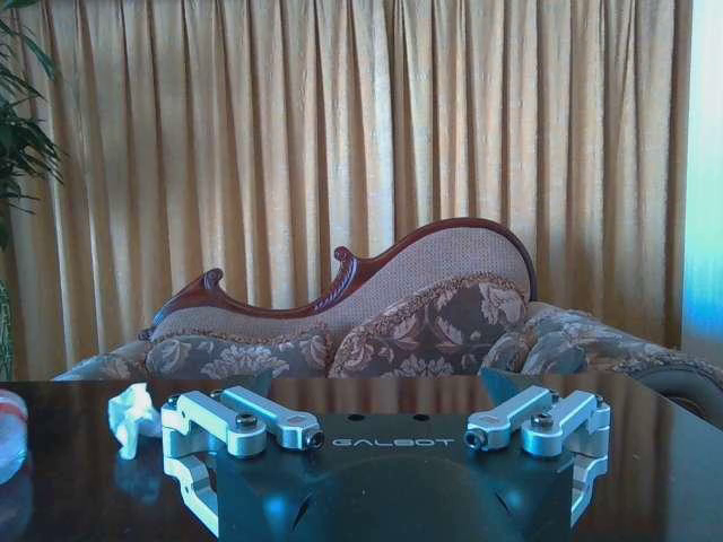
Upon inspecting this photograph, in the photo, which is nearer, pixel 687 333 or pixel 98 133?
pixel 687 333

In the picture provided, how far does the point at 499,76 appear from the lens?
2.34 metres

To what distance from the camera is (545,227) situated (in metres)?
2.39

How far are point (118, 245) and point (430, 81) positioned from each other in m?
1.94

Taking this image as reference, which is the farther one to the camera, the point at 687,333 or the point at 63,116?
the point at 63,116

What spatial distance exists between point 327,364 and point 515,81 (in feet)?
5.88

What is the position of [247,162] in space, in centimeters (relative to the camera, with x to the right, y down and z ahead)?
(-58.9, -60.2, 238.2)

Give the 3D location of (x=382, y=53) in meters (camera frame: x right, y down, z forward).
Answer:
(0.132, -1.147, 2.294)

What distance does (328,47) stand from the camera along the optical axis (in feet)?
7.61

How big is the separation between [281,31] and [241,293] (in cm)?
141.8

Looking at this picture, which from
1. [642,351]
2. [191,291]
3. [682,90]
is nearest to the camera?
[642,351]

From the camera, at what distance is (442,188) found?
241.9 cm

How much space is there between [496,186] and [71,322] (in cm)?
248.0

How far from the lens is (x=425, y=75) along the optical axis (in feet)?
7.65

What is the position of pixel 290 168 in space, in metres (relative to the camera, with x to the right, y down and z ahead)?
(-0.357, -0.565, 2.384)

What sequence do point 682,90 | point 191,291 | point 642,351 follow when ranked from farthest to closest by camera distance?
point 682,90 → point 191,291 → point 642,351

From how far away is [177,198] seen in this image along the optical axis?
2.43 m

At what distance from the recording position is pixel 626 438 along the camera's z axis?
0.49 m

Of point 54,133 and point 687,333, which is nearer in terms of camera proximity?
point 687,333

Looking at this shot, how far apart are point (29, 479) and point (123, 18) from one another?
2617mm

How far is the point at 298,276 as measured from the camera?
2.44 meters

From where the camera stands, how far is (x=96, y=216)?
95.80 inches

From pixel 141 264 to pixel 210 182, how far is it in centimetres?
61.6
